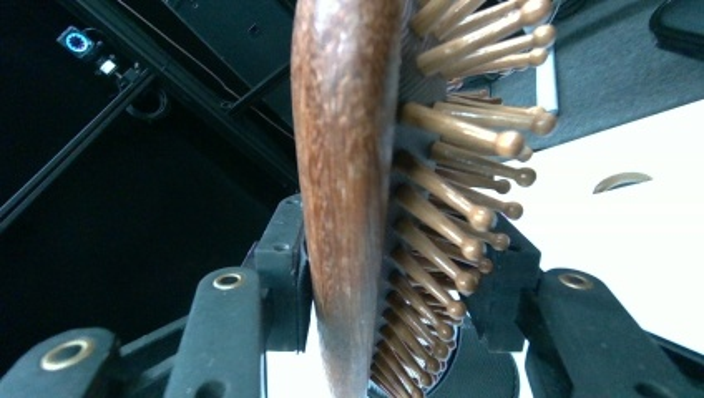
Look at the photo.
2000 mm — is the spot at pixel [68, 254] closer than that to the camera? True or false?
True
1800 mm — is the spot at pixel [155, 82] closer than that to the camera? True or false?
True
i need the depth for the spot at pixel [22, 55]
Its depth is about 1048 mm.
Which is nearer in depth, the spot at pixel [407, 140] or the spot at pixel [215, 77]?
Going with the spot at pixel [407, 140].
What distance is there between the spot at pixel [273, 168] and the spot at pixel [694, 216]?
Best guess: 1442 mm.
